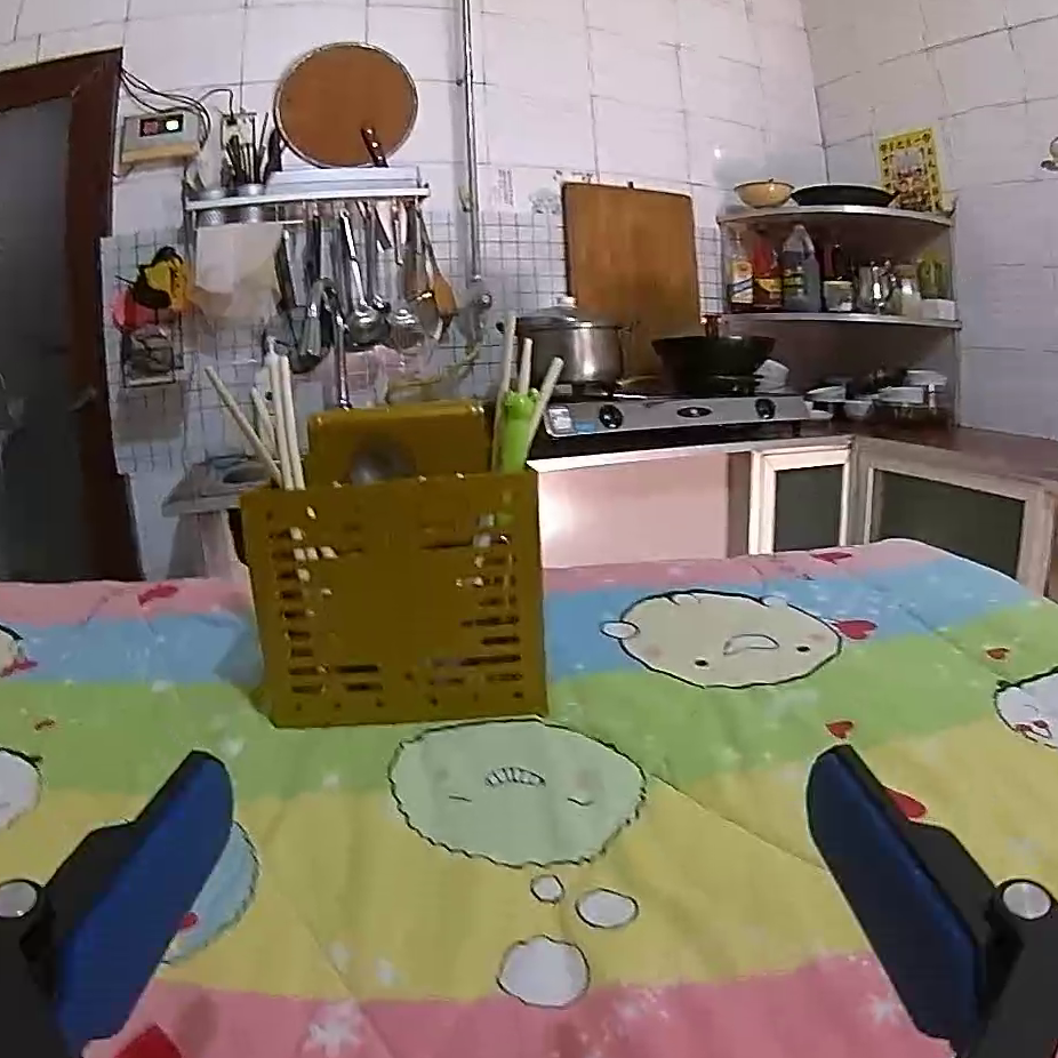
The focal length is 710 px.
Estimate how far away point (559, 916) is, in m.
0.219
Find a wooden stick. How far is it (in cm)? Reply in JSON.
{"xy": [269, 453], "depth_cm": 39.6}
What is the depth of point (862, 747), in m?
0.289
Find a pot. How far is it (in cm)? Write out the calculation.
Location: (592, 344)
Opposite edges: (514, 330), (624, 363)
Apparent span = √((624 - 514)² + (363 - 330)²) = 115 px
Actual span ≈ 25.1 cm
Distance from the camera = focal length × actual span / apparent span = 710 × 25.1 / 115 = 155.0 cm
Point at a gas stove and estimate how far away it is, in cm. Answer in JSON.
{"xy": [624, 422], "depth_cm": 142.0}
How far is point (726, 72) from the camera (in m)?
1.877
